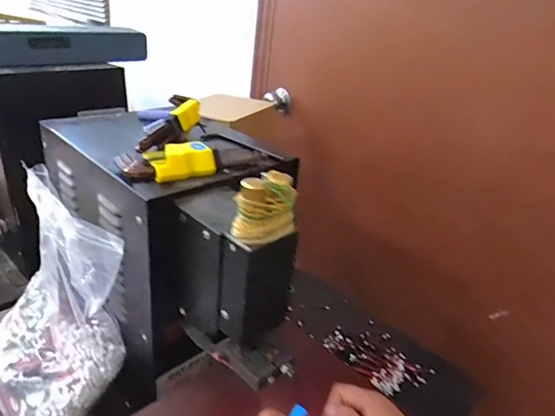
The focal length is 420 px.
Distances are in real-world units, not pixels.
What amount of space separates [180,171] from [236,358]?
0.21 meters

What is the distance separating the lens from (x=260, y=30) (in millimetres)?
1241

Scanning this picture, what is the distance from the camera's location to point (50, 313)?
22.31 inches

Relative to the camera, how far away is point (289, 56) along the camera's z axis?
1.16 meters

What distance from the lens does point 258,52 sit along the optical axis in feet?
4.18

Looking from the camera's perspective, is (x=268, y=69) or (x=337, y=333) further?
(x=268, y=69)

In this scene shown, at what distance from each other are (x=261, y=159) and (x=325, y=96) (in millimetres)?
643

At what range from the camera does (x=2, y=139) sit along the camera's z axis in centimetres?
66.5

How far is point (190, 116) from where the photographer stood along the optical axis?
0.55 meters

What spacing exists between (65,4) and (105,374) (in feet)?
7.47

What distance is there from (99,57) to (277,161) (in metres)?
0.47

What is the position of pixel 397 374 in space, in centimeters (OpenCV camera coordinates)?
(20.0, 27.9, 70.7)

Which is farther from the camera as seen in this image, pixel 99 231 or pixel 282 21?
pixel 282 21

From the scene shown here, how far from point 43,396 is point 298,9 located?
100.0 cm

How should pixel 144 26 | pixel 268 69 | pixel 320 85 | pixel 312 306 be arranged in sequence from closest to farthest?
pixel 312 306 → pixel 320 85 → pixel 268 69 → pixel 144 26

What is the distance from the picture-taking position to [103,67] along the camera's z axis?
0.78 m

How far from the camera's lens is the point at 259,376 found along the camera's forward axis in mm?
432

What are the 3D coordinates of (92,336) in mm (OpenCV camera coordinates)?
(-240, 166, 533)

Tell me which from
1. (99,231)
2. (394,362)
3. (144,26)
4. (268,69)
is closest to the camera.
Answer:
(99,231)

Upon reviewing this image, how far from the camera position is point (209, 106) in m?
1.11

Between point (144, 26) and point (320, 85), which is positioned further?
point (144, 26)

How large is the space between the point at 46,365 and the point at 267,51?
101.2cm

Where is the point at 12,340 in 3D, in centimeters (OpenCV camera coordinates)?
(-36.6, 18.3, 56.7)
